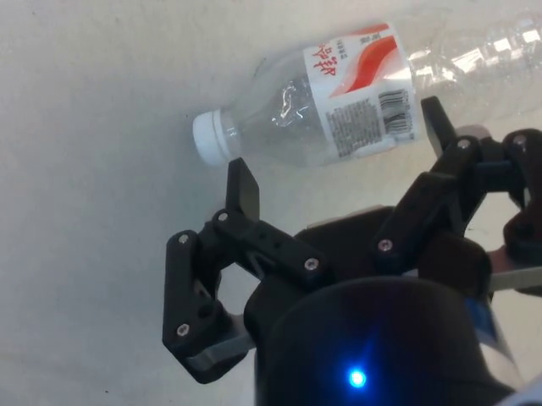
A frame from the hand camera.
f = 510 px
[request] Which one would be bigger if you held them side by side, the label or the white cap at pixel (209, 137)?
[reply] the label
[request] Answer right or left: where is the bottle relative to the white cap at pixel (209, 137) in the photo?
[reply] right
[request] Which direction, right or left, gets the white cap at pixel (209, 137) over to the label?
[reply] right
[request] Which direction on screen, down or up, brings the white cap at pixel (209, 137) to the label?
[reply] up
